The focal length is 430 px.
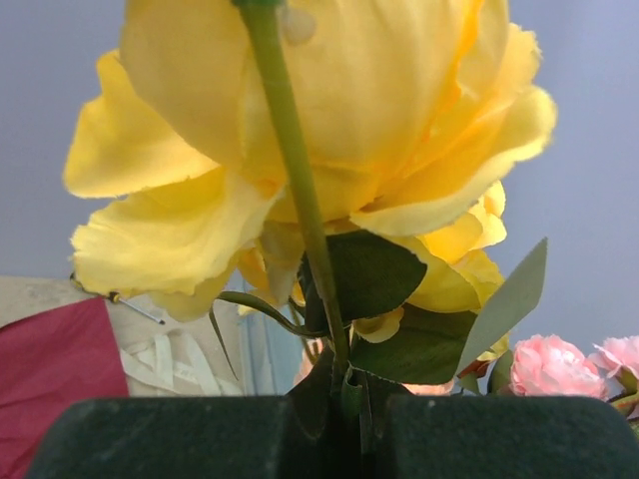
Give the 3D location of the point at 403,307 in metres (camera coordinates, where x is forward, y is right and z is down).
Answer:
(0.109, 0.022, 0.017)

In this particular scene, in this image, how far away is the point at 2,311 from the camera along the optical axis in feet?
2.571

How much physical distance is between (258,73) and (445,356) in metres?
0.075

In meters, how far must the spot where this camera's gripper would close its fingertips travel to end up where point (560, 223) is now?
0.391

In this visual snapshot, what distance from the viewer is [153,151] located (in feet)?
0.314

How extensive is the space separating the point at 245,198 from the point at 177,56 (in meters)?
0.026

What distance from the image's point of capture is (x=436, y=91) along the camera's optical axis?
74 millimetres

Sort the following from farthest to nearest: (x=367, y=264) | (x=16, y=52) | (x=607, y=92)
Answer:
1. (x=16, y=52)
2. (x=607, y=92)
3. (x=367, y=264)

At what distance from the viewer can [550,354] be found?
26.2 cm

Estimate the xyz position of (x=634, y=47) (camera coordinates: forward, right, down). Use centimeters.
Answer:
(38.4, 29.8, -18.3)

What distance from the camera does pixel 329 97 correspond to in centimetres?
7.1

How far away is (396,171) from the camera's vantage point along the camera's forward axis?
0.268ft

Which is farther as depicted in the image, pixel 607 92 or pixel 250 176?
pixel 607 92

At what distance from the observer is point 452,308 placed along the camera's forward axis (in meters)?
0.106

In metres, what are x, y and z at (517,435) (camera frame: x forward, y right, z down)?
(0.030, 0.015, 0.014)

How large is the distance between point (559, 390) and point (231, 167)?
0.844ft

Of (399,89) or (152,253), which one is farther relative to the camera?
(152,253)

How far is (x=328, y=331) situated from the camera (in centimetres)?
10.5

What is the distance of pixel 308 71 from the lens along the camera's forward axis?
0.070 m

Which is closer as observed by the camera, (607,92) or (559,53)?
(607,92)

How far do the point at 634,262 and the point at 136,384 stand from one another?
27.53 inches

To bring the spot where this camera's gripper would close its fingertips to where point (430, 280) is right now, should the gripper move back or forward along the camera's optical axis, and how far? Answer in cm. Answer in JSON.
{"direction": "back", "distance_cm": 4.4}

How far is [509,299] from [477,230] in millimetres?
19

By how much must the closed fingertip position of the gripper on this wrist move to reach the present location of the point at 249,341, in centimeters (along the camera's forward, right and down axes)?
(52.0, -11.6, 11.7)

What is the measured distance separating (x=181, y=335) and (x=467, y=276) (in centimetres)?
75.8

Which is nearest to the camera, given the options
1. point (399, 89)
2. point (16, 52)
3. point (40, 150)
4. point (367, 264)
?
point (399, 89)

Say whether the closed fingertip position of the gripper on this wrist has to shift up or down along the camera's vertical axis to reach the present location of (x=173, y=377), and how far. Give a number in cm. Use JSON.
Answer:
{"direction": "down", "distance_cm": 19.0}
